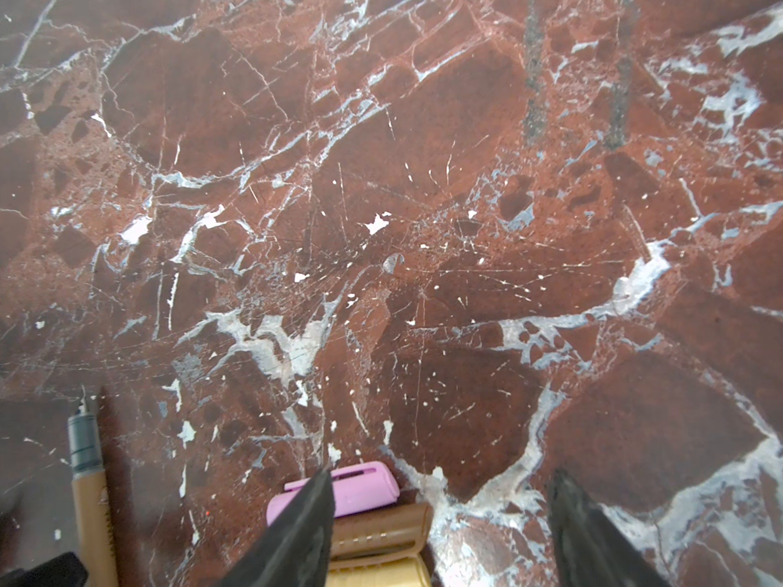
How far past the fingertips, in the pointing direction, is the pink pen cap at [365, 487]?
about 32mm
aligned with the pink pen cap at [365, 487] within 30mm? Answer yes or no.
no
